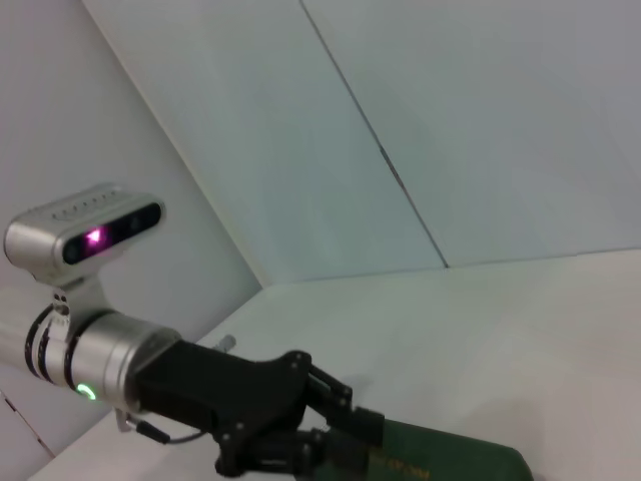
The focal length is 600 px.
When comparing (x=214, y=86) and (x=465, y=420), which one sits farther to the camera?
(x=214, y=86)

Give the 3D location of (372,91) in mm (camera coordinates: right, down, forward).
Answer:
(43, -145, 584)

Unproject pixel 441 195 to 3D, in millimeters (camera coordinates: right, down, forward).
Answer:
(114, -46, 609)

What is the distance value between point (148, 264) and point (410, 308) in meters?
0.44

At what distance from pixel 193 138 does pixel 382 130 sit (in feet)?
1.09

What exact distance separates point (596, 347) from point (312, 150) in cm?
37.4

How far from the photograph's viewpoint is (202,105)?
775mm

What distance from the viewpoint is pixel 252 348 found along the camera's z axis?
75.8 cm

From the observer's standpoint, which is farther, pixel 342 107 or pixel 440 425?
pixel 342 107

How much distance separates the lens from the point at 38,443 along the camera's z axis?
0.79m

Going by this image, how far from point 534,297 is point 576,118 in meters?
0.16

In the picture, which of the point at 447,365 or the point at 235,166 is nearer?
the point at 447,365

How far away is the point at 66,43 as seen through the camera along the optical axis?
2.805 feet

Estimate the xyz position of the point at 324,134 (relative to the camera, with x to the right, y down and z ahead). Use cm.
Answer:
(-0.4, -11.7, 66.3)

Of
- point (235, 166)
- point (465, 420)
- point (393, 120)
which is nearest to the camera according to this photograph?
point (465, 420)

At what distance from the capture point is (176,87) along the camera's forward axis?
2.588 ft

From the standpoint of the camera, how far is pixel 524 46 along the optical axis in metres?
0.47

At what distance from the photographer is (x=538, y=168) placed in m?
0.52

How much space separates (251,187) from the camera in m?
0.82

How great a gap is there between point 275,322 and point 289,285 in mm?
111

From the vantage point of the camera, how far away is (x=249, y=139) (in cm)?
75.5

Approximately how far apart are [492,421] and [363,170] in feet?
1.05

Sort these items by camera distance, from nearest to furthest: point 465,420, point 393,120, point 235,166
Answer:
point 465,420 < point 393,120 < point 235,166
